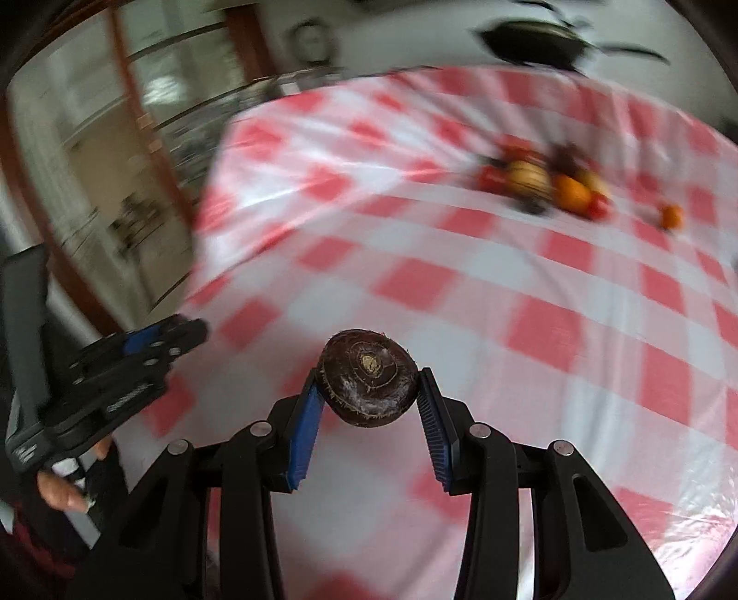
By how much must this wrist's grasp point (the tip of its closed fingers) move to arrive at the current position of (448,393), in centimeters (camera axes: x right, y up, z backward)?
(4.5, -1.6, -3.0)

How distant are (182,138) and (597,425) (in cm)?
186.8

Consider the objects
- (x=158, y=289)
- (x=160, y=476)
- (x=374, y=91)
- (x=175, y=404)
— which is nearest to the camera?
(x=160, y=476)

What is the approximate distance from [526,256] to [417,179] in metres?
0.23

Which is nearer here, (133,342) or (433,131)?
(133,342)

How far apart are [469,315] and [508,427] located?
0.09 m

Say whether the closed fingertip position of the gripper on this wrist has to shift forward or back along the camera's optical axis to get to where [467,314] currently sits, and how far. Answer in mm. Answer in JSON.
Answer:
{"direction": "forward", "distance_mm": 67}

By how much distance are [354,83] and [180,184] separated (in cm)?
126.9

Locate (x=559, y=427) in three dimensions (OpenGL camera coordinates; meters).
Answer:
(0.106, -0.069, -0.123)

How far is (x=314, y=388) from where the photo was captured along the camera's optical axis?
10.5 centimetres

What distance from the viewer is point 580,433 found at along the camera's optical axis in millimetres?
116

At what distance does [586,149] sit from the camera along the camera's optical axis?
0.896ft

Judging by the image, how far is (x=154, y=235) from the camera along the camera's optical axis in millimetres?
2664

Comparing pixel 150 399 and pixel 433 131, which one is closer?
pixel 150 399

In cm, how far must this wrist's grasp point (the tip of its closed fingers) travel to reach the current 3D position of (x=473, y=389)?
6.7

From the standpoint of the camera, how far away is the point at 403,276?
0.24 meters

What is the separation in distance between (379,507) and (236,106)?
1.80 meters

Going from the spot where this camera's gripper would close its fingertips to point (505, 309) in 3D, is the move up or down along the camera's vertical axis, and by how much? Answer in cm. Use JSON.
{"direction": "up", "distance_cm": 3.4}

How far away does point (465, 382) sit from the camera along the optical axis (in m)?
0.16

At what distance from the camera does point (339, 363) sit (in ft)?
0.36

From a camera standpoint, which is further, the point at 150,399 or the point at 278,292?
the point at 278,292

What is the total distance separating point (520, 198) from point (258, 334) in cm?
31.8

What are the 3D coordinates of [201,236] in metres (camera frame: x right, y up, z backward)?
(-0.206, 0.084, -0.294)

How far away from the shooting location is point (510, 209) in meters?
0.28

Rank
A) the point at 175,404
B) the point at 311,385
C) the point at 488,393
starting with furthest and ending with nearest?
the point at 175,404 > the point at 488,393 > the point at 311,385

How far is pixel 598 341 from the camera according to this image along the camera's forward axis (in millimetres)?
150

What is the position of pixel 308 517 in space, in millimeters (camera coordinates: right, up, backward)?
(-34, -117, -122)
